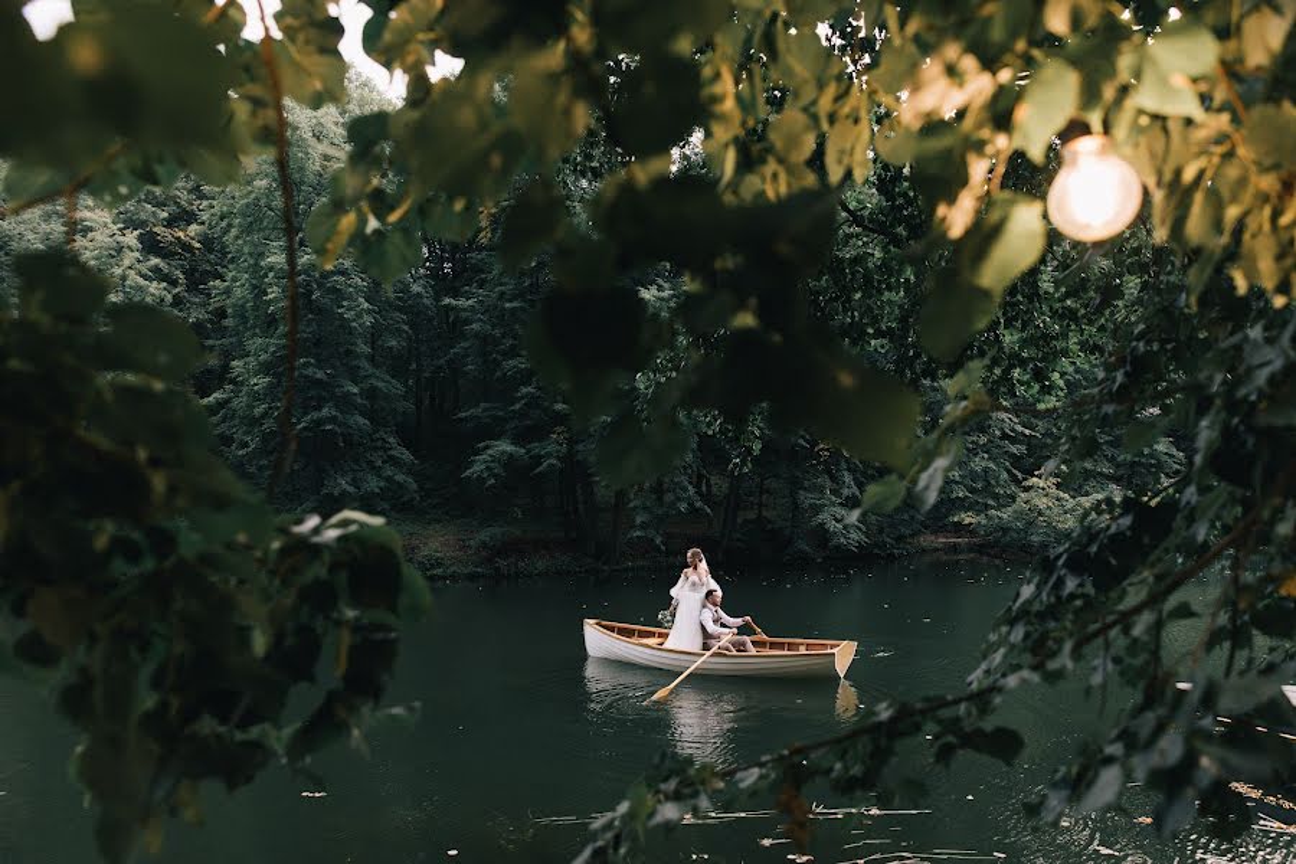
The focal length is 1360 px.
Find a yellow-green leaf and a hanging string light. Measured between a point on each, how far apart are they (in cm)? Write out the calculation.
Yellow-green leaf: pixel (1044, 107), depth ≈ 85.3 cm
Hanging string light: pixel (1093, 190), depth ≈ 86.7 cm
Difference in the image plane ≈ 6.1 cm
Depth difference = 86.7 - 85.3 = 1.4 cm
Straight-line distance = sqrt(difference in the image plane^2 + depth difference^2) = sqrt(6.1^2 + 1.4^2) = 6.3 cm
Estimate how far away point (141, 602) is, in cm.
84.3
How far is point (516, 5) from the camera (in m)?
0.809
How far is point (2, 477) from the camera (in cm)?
82.7
